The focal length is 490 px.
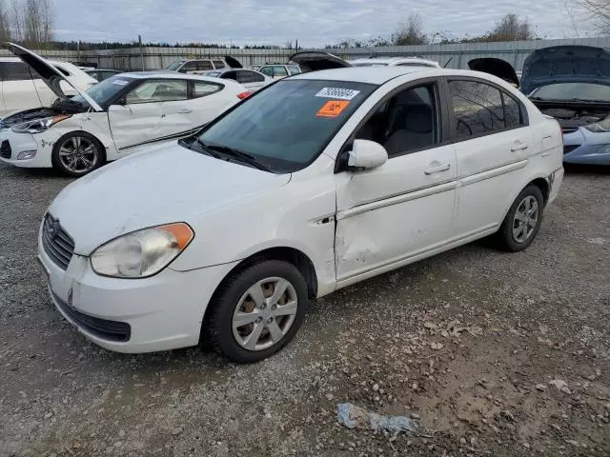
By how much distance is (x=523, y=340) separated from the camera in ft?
10.6

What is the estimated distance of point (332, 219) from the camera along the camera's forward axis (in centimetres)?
301

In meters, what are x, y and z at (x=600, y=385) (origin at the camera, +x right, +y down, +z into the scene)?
(1.68, 0.89, 2.81)

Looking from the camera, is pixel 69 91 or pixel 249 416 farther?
pixel 69 91

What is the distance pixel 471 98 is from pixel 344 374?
2.42 metres

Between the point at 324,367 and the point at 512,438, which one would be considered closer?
the point at 512,438

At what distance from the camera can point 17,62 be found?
33.5 ft

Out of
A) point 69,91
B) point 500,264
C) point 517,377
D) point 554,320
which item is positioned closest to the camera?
point 517,377

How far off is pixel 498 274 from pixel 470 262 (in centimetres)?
29

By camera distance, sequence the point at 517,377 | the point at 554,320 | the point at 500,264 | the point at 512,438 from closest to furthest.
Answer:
the point at 512,438 → the point at 517,377 → the point at 554,320 → the point at 500,264

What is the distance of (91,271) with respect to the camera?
2.53m

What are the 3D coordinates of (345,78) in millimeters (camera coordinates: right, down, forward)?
(298, -1104, 3637)

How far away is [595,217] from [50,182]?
7.06 meters

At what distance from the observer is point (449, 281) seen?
4.04 m

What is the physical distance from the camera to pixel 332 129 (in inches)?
125

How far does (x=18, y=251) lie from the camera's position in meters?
4.45

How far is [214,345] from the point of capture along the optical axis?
9.06 ft

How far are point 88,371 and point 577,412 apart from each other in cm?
270

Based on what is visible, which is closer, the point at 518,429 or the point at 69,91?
the point at 518,429

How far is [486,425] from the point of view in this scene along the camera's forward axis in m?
2.51

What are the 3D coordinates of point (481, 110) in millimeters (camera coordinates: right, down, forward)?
(1428, -951, 3994)

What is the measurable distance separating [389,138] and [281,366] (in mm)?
1677

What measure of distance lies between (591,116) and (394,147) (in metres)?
6.13
